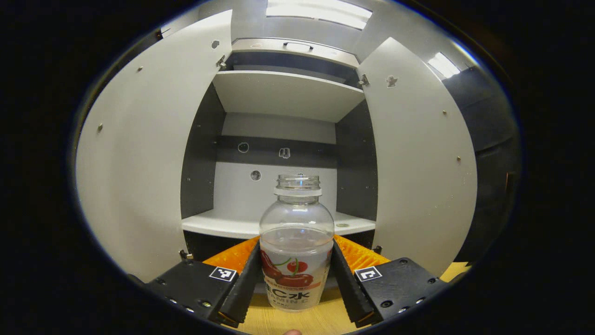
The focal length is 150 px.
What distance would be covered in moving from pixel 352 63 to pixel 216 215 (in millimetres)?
744

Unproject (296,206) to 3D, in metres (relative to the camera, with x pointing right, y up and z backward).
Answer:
(0.000, -0.031, -0.106)

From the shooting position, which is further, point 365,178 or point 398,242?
point 365,178

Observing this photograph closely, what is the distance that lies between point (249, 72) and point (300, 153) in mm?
375

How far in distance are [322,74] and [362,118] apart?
0.860ft

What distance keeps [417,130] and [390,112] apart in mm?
99

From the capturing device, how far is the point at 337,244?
0.373ft

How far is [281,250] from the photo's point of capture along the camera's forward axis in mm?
90

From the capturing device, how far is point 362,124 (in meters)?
0.412

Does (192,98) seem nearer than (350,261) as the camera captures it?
No

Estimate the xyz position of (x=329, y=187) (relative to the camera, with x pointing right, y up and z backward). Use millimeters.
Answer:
(131, -83, -580)

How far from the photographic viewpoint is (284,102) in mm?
466

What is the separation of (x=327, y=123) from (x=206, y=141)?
48.2cm

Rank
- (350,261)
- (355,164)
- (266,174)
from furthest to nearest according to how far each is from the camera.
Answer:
(266,174) > (355,164) > (350,261)

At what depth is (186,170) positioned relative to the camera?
0.263 meters

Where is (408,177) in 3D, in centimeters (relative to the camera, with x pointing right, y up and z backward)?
(22.5, -1.7, -23.7)

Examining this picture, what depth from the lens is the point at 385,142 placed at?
1.021 ft

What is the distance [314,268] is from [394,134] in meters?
0.331

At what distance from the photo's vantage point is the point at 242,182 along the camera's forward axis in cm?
50.8

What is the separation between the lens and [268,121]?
55.0 centimetres

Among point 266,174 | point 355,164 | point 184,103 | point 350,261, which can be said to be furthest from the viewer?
point 266,174

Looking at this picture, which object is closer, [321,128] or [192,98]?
[192,98]

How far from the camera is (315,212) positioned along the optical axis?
0.345ft
